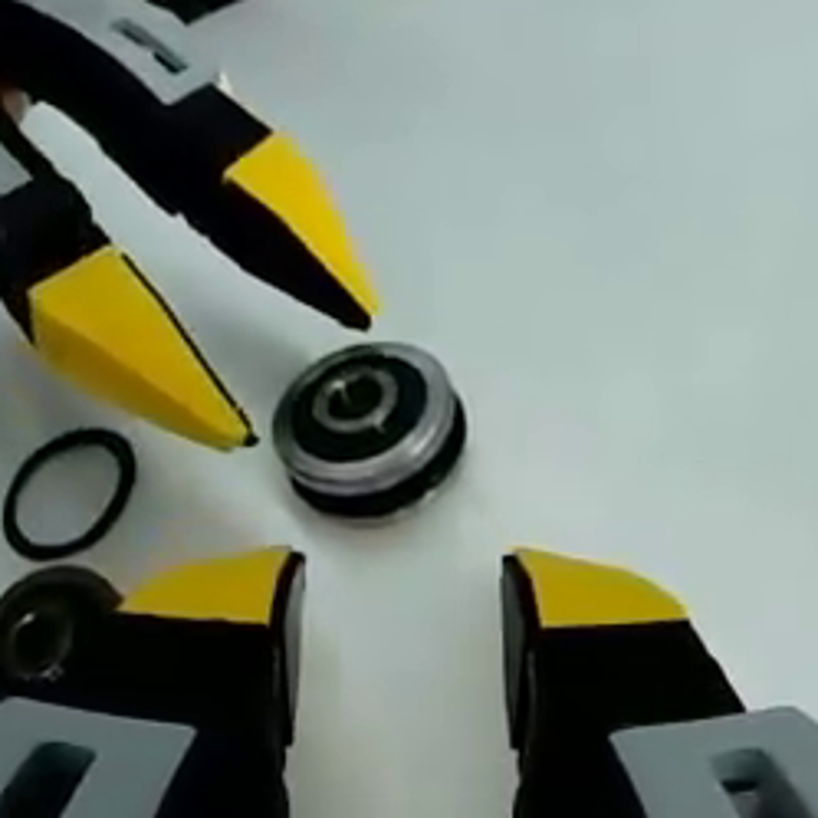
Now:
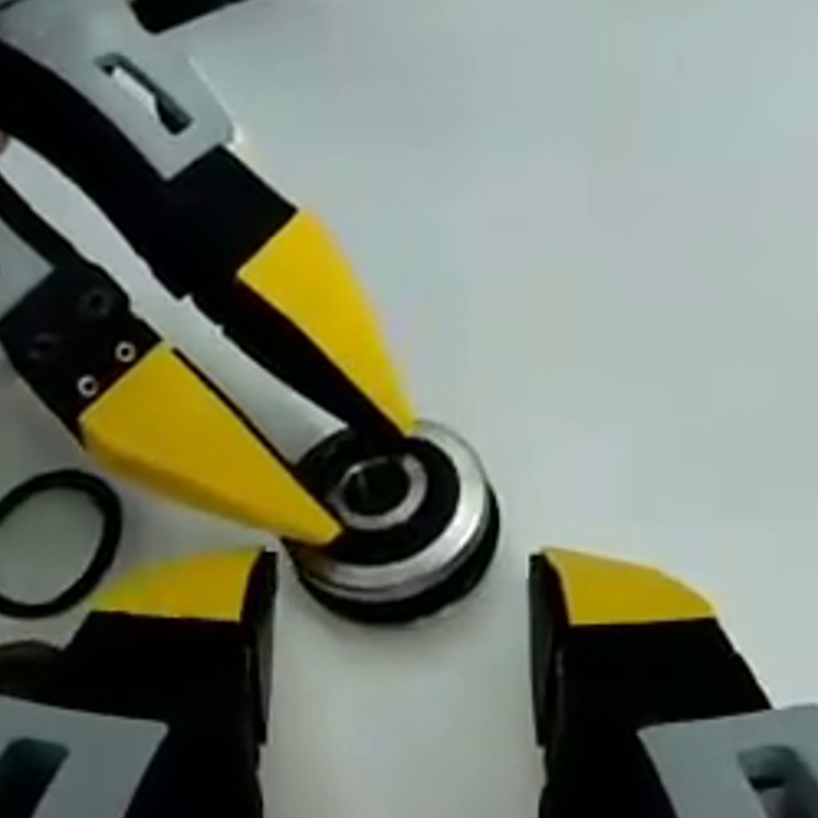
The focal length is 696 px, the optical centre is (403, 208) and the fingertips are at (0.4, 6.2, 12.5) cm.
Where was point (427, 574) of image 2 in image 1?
[398, 466]
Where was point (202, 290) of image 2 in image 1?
[191, 203]
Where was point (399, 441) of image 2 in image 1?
[371, 352]
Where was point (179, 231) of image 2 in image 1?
[174, 147]
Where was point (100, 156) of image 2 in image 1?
[108, 96]
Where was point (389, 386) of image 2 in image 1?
[353, 270]
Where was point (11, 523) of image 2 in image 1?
[36, 478]
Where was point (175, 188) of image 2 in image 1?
[173, 112]
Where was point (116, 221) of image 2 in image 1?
[118, 158]
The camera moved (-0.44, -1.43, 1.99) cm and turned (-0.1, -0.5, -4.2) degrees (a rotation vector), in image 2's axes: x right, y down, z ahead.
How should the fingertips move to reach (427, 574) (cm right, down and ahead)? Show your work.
Same point in image 1: (398, 466)
Lens distortion: too large to triangulate
Depth by eye ≈ 11.0 cm
Right of the camera ≈ 0.4 cm
Down from the camera ≈ 6.4 cm
From the fingertips = (right, down, depth) − fingertips = (0.4, 6.4, 11.0) − (0.4, 6.2, 12.5) = (0.0, 0.2, -1.5) cm
Between the fingers? yes
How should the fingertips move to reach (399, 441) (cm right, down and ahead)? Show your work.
Same point in image 1: (371, 352)
Lens distortion: small
Without the rotation = (371, 352) rotated by (0.1, 0.5, 4.2) degrees = (367, 348)
Disparity in y = 348 − 441 = -93 px
Pixels from centre = 348 − 208 = 140 px
Depth = (focal length × move down − pixels from centre × move ahead) ÷ disparity = (696 × (-1.43) − 140 × 1.99) ÷ (-93) = (-995.28 − 278.6) ÷ (-93) = -1273.88 ÷ (-93) = 13.7 cm
Right of the camera ≈ -0.1 cm
Down from the camera ≈ 4.8 cm
From the fingertips = (right, down, depth) − fingertips = (-0.1, 4.8, 13.7) − (0.4, 6.2, 12.5) = (-0.5, -1.4, 1.2) cm
Between the fingers? maybe
